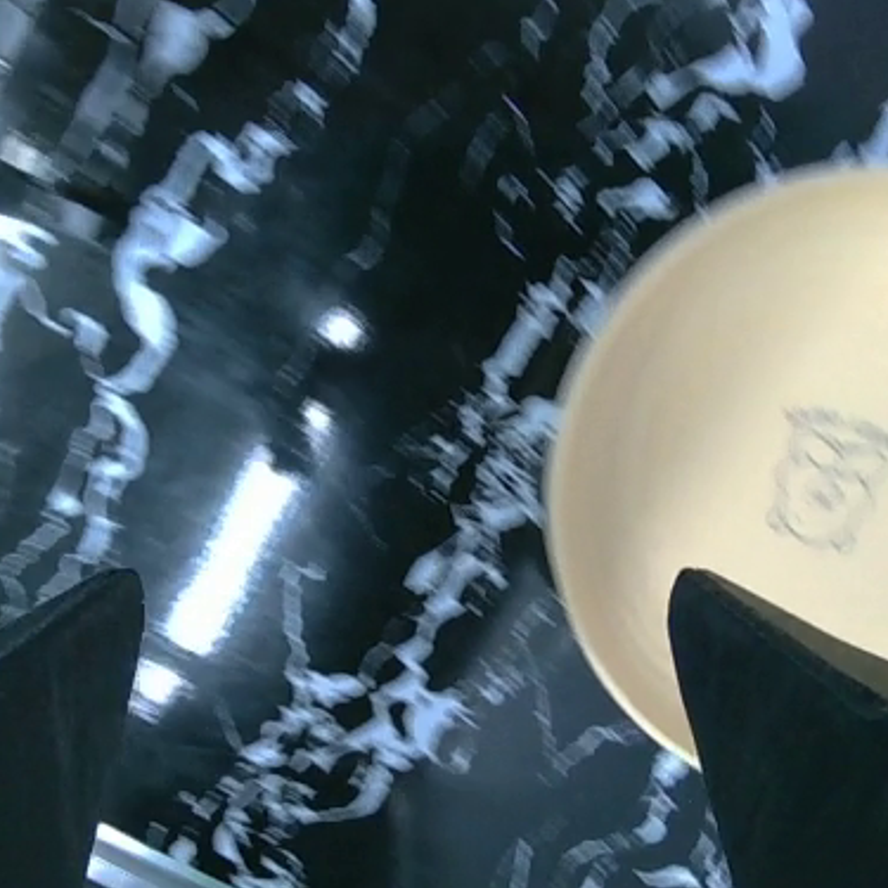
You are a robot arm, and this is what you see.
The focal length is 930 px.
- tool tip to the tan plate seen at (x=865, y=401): 0.221 m
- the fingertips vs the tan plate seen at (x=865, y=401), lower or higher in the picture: lower
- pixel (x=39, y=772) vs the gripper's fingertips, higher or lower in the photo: lower
